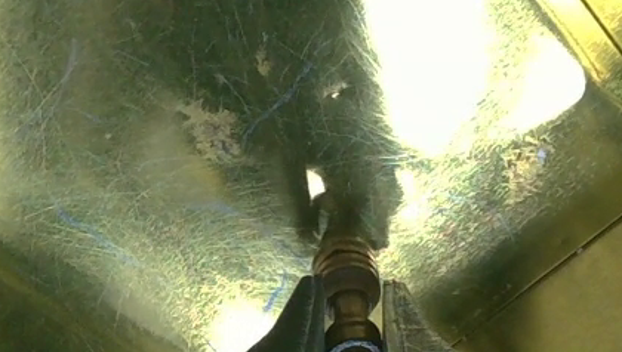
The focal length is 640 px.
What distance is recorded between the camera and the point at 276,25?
5.05 inches

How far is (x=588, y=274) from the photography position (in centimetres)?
15.0

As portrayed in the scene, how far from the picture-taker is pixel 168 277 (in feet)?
0.516

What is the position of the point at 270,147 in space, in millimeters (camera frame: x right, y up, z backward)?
(-9, 6, -141)

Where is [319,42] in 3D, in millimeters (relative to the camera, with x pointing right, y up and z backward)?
(2, 27, -130)

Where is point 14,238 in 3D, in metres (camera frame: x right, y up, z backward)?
(-0.067, -0.014, -0.149)

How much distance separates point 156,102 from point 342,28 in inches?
1.62

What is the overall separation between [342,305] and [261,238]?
0.090 feet

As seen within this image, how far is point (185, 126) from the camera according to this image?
5.42 inches

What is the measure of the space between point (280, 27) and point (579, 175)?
0.257 feet

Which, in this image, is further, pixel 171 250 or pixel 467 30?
pixel 171 250

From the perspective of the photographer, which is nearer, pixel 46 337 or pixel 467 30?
pixel 467 30

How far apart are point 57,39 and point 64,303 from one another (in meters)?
0.067

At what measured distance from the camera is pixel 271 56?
0.131 meters

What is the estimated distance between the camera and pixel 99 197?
0.145m

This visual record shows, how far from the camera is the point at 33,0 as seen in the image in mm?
124

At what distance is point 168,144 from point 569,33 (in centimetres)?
8.8

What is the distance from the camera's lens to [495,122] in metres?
0.140

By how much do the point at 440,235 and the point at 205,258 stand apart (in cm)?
5.7

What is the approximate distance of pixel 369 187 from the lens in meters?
0.147

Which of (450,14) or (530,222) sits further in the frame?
(530,222)
